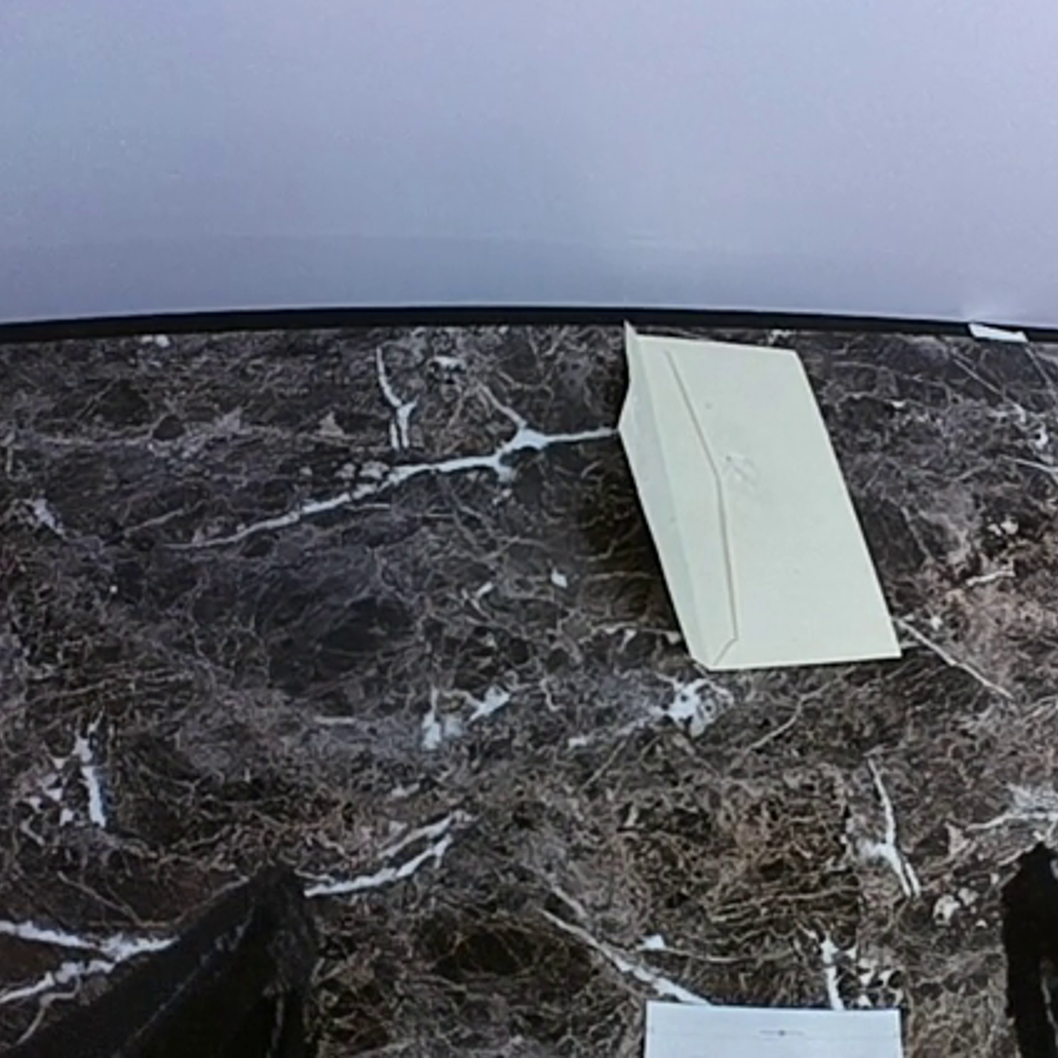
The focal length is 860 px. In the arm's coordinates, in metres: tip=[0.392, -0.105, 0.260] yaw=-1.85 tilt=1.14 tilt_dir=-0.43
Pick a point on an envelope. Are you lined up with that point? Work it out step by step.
Envelope: pixel (759, 545)
Going straight down, the gripper lands at: (464, 1013)
Error right in the picture ≈ 0.133 m
Error up in the picture ≈ 0.238 m
Picture right, in the arm's axes = (cos(yaw), sin(yaw)) = (cos(-1.85), sin(-1.85)) = (-0.276, -0.961)
Picture up, in the arm's axes = (-sin(yaw), cos(yaw)) = (0.961, -0.276)
Move = error right · picture right + error up · picture up = 0.133 · (-0.276, -0.961) + 0.238 · (0.961, -0.276) = (0.192, -0.194) m
Target = tip + move = (0.392, -0.105) + (0.192, -0.194) = (0.584, -0.299) m
Distance to move = √(0.192² + (-0.194)²) = 0.273 m
Lined up (within 0.02 m)? 0.273 ≥ 0.02, so no
